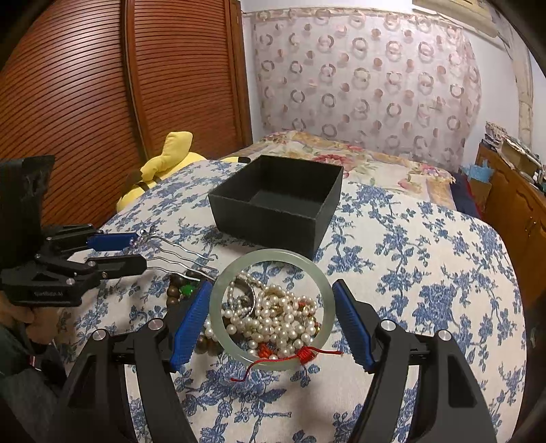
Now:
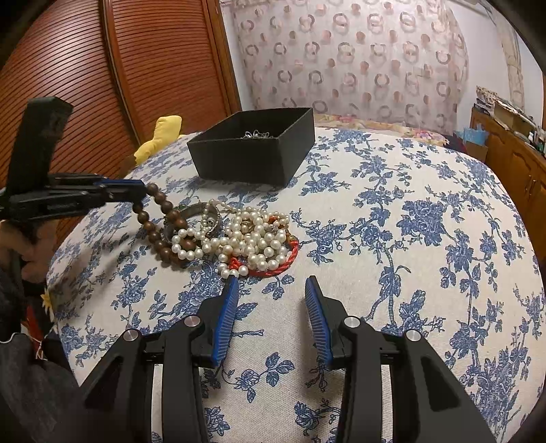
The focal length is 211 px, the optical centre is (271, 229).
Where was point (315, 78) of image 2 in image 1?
[327, 102]
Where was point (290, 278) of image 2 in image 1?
[316, 367]
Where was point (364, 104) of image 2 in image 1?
[373, 132]
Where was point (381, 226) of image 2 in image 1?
[399, 315]
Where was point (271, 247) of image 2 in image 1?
[301, 340]
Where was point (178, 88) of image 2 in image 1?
[192, 99]
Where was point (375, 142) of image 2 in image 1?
[398, 206]
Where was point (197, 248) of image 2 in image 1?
[225, 331]
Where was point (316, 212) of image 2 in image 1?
hidden
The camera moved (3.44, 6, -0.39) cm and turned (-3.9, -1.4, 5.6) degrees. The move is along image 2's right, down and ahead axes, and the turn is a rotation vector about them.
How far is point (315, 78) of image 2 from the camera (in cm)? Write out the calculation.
Same point in image 1: (327, 102)
Lens distortion: too large to triangulate
Depth: about 163.7 cm
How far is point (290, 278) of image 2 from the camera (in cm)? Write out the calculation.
Same point in image 1: (316, 367)
Lens distortion: too large to triangulate
Depth: about 14.4 cm
